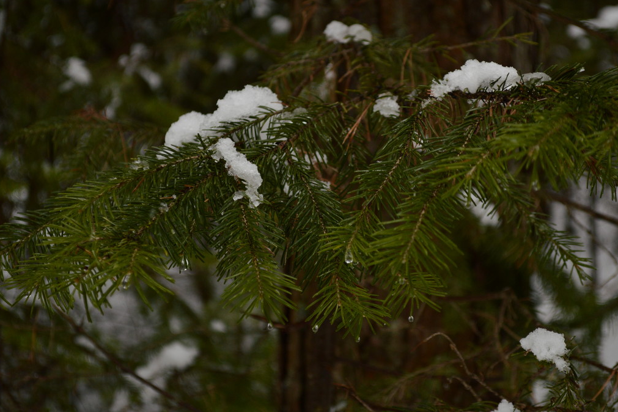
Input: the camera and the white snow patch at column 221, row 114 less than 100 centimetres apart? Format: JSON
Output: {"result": true}
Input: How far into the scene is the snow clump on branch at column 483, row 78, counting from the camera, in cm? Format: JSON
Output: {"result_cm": 44}
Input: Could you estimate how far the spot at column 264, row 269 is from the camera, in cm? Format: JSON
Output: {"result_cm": 39}
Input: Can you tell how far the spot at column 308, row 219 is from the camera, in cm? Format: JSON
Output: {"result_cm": 42}
